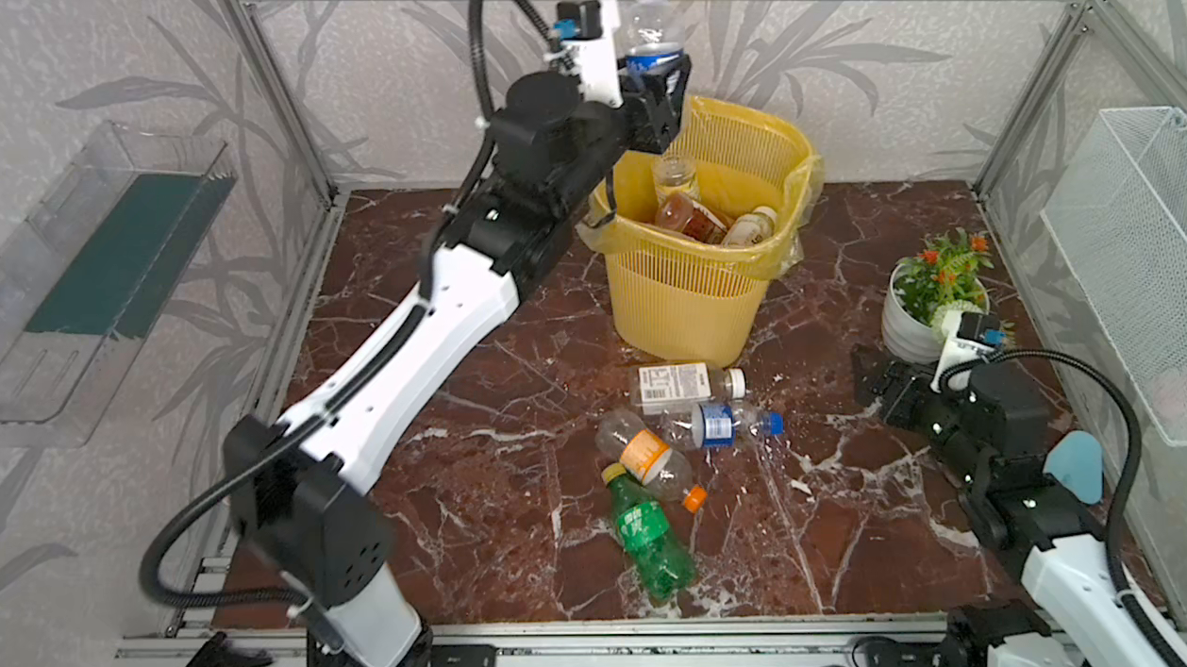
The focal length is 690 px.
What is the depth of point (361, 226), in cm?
118.3
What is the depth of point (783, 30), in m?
1.049
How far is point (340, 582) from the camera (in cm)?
45.7
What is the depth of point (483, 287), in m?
0.512
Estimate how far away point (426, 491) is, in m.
0.889
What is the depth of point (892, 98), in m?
1.142
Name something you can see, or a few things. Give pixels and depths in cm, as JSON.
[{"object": "orange white milk tea bottle", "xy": [751, 229], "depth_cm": 93.1}, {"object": "green soda bottle", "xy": [668, 573], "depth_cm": 77.3}]
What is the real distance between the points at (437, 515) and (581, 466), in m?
0.189
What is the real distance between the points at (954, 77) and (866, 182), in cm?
22.8
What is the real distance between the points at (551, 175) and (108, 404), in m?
0.442
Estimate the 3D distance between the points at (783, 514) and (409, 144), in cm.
83.7
